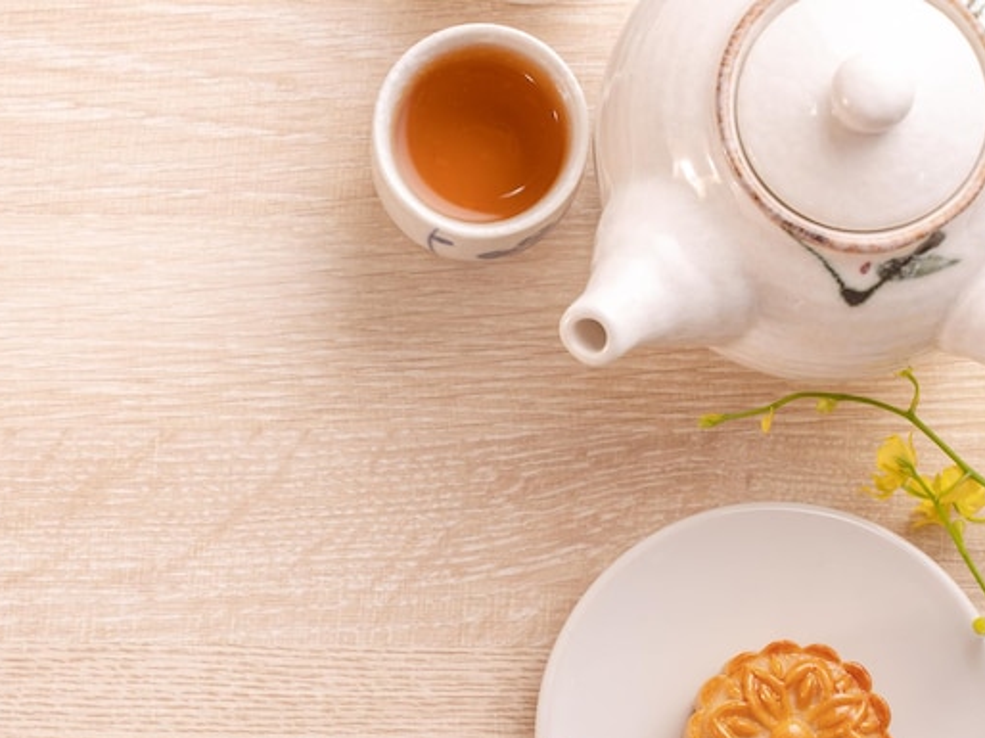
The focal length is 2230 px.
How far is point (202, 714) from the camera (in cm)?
58.8
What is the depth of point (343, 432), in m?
0.588
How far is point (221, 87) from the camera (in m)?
0.588
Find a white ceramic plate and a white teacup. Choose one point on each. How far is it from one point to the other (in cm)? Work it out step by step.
White ceramic plate: at (754, 608), depth ≈ 58.2 cm
White teacup: at (480, 140), depth ≈ 56.9 cm
Gap across the image ≈ 13.9 cm
Depth gap = 58.2 - 56.9 = 1.3 cm
Straight-line distance = sqrt(gap across the image^2 + depth gap^2) = sqrt(13.9^2 + 1.3^2) = 14.0 cm
